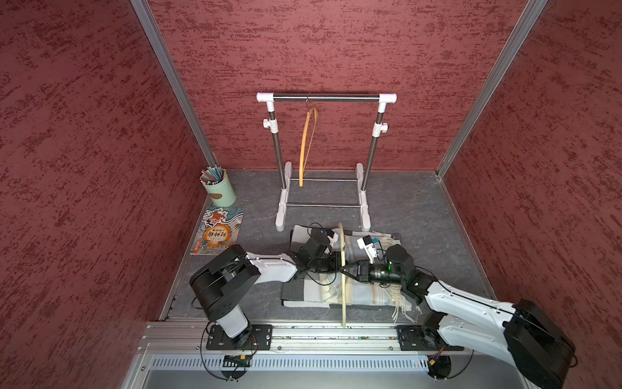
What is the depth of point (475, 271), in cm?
93.0
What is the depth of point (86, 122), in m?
0.565
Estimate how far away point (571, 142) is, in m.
0.625
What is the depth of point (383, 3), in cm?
71.4
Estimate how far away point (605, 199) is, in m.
0.553
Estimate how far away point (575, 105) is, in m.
0.618
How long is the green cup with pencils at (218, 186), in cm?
19.3
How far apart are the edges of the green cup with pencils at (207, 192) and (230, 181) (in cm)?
11.4
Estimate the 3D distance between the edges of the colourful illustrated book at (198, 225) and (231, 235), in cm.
15.1
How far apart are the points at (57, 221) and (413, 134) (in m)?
1.212
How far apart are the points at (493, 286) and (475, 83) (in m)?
0.792
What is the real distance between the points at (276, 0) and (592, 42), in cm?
84.5
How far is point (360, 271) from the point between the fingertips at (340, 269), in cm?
7.7
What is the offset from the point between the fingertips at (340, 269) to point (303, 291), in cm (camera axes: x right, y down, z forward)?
-12.8, 10.3, 6.9
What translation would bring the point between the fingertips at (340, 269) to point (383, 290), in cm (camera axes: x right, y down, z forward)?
15.6, 9.3, 5.2
